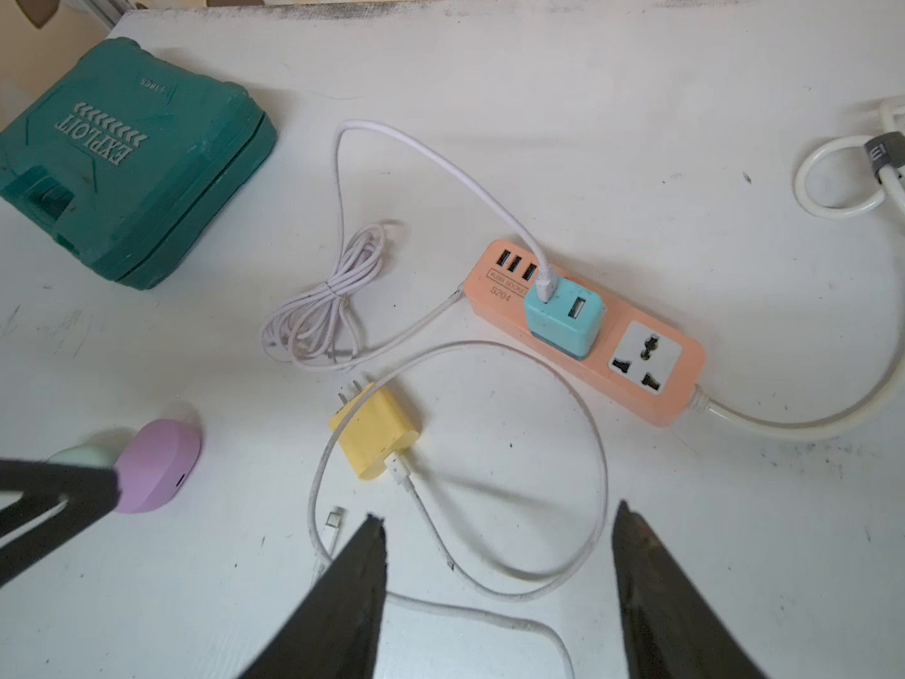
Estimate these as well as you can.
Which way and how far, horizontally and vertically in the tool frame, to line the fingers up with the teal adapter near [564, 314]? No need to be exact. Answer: Move the gripper 37 mm right and 24 mm down.
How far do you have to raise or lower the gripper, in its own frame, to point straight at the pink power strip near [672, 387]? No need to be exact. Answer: Shift 68 mm down.
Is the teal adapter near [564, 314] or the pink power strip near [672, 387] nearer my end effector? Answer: The teal adapter sits closer.
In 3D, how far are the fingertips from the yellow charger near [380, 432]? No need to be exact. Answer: Something like 200 mm.
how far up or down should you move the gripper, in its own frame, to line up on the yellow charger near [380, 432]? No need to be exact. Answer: It's 108 mm down.
